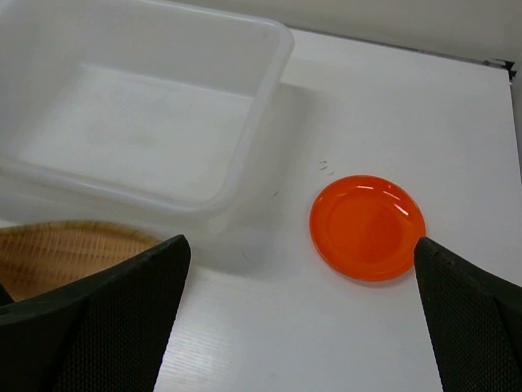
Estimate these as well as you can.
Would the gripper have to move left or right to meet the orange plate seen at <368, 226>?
right

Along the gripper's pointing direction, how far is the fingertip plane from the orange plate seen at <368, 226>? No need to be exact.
8 in

